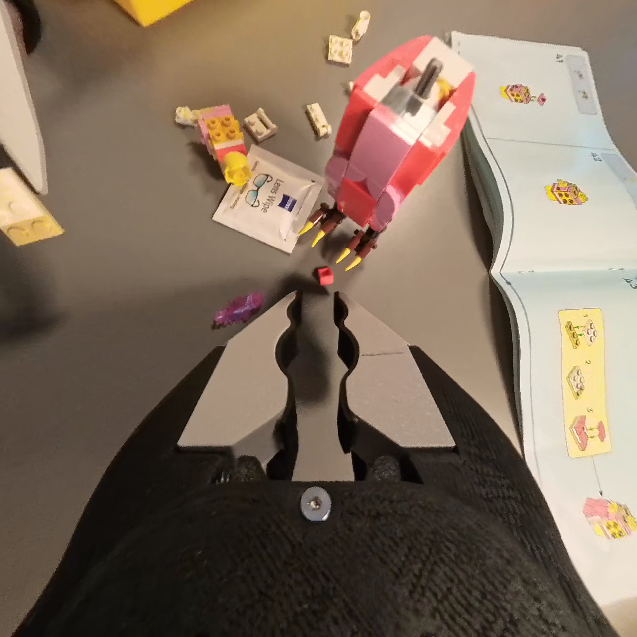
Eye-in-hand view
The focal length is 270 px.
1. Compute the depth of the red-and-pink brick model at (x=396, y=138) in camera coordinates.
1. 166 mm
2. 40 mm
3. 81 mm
3.
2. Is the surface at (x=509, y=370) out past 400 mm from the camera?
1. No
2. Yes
1.
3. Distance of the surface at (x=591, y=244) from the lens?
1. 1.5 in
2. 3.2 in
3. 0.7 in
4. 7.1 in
4.
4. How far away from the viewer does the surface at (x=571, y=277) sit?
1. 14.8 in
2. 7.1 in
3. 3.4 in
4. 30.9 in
2.
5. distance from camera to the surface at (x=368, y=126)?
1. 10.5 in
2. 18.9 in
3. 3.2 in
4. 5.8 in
3.
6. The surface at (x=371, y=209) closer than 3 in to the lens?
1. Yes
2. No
2.
